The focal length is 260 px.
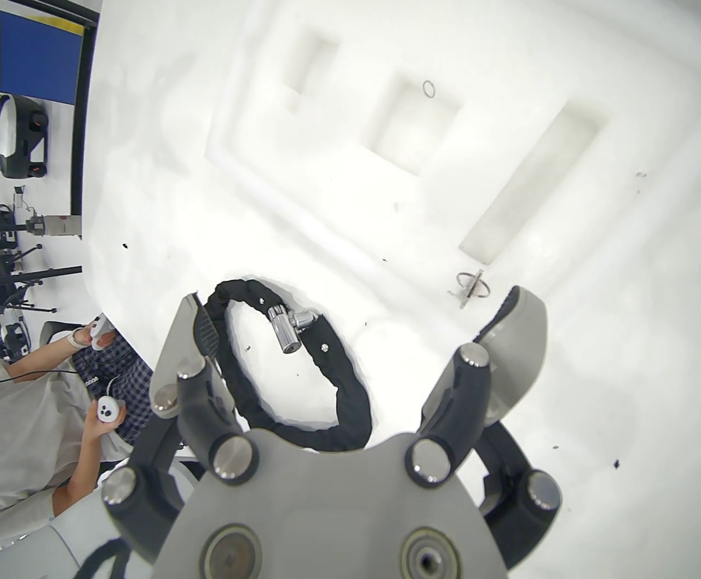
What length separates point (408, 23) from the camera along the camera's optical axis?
15.2 centimetres

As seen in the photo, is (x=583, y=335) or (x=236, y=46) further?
(x=236, y=46)

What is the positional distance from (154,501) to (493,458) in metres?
0.098

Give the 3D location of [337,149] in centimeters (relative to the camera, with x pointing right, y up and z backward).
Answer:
(-0.5, 9.3, -19.1)

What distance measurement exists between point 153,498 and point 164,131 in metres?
0.396

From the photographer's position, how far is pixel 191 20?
26.6 centimetres

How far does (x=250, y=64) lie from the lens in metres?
0.212

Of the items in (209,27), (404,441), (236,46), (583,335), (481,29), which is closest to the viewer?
(404,441)

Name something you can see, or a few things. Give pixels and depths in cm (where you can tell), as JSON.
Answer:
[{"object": "small loose ring", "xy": [428, 89]}, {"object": "white foam block", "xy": [328, 163], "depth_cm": 19.6}, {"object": "silver cylinder", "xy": [288, 329], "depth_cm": 24.2}, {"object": "small metal key", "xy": [470, 285], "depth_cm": 16.3}]

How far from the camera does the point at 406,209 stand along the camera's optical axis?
0.175 m

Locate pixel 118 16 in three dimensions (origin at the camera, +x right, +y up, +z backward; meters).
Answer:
(-0.324, 0.374, -0.328)

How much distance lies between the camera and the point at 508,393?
0.079m

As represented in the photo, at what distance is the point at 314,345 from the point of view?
252 mm

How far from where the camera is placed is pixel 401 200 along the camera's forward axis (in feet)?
0.577

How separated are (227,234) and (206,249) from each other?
0.045 metres

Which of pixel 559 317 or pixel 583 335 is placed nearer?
pixel 559 317

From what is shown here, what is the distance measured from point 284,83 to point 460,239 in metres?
0.181

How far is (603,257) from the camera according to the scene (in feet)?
0.410
